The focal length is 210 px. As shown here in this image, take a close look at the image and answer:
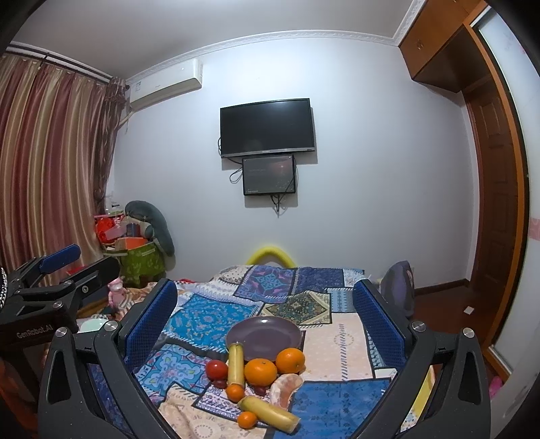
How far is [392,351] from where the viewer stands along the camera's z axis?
0.065 m

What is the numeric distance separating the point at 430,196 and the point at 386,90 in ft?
3.232

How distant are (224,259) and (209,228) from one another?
0.958ft

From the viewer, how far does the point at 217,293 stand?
2.458 ft

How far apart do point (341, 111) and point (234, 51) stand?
115.8 centimetres

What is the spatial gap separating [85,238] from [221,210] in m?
1.267

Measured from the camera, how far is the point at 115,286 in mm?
890

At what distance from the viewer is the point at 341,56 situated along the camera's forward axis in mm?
1316

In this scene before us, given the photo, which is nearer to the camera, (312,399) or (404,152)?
(312,399)

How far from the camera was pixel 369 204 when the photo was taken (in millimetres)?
1467

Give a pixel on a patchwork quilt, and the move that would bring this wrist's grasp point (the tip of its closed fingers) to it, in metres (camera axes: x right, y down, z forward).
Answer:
[338,341], offset (0.188, 0.264, 0.320)

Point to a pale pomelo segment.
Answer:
(286, 388)

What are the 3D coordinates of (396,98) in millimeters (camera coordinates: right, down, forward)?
(1140, -1076, 1289)

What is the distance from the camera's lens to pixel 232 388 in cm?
29.9

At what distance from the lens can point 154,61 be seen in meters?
1.472

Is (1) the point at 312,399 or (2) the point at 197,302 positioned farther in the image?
(2) the point at 197,302

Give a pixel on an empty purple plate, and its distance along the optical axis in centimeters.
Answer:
(264,334), 50.7 centimeters

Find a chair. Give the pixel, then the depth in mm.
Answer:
(400, 280), 1278 mm

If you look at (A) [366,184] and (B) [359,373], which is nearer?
(B) [359,373]

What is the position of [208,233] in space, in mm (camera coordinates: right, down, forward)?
(-467, 78, 1722)

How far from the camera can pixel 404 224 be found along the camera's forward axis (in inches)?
56.31

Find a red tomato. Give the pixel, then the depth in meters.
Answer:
(217, 369), 0.346 meters
